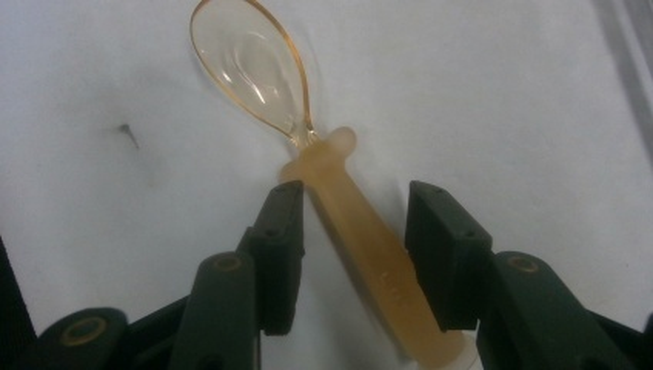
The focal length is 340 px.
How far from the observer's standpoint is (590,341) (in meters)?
0.048

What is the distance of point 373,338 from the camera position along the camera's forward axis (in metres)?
0.113

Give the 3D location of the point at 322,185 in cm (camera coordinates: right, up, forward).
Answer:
(-0.1, 0.0, 11.1)

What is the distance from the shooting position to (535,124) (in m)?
0.121

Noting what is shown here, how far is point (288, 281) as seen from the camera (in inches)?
2.72

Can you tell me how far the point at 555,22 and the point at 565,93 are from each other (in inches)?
1.04

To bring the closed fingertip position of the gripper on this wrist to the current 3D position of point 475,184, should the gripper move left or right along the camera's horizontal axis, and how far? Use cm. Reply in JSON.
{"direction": "right", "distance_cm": 4.4}

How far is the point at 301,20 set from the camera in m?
0.115

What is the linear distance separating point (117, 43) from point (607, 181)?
0.585ft

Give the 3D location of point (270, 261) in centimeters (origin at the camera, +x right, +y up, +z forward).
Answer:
(-1.1, -1.5, 6.8)

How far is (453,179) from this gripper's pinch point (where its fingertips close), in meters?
0.037

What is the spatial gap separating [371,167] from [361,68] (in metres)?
0.034

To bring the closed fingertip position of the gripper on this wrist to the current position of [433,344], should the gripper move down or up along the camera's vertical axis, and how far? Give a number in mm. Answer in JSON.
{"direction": "down", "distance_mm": 37}

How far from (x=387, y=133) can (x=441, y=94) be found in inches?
0.95

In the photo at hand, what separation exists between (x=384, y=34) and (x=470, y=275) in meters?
0.087

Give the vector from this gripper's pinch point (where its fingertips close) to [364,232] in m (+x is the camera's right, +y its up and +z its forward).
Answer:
(0.004, -0.009, -0.001)

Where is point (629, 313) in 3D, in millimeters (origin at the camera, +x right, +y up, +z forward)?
(110, -47, 121)

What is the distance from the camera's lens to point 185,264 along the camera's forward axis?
4.29 inches

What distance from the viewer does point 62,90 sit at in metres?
0.107

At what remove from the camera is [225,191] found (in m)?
0.111

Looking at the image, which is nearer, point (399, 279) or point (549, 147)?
point (399, 279)

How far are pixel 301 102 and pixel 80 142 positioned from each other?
0.073 metres

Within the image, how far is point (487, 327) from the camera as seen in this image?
0.066m

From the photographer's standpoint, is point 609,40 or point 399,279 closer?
point 399,279
